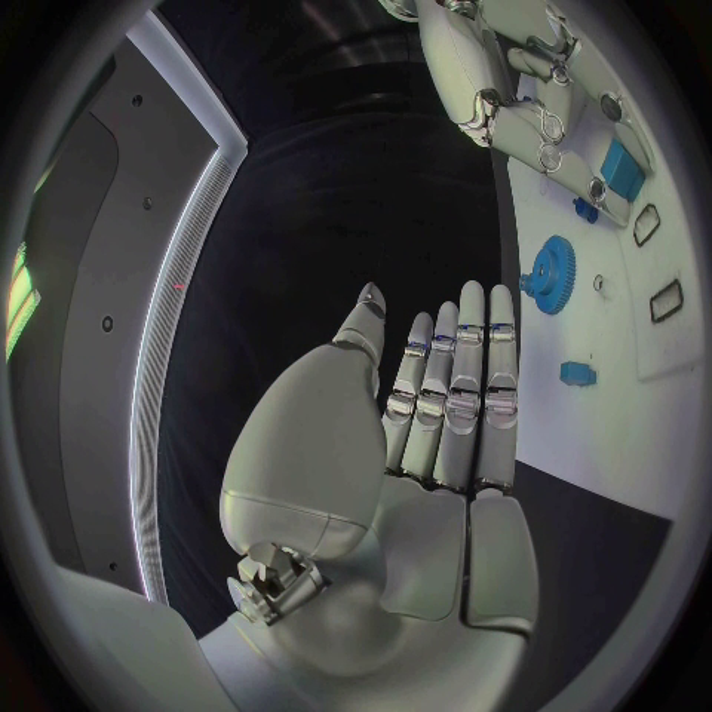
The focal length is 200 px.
* **the spot at pixel (401, 242) distance from viewpoint (mm):** 626
* **camera-nearest of the spot at pixel (341, 248) and the spot at pixel (426, 278):** spot at pixel (426, 278)
* **dist the spot at pixel (502, 192) to the spot at pixel (401, 242) (mm):** 378
* **the spot at pixel (288, 263) range from camera (mm):** 748
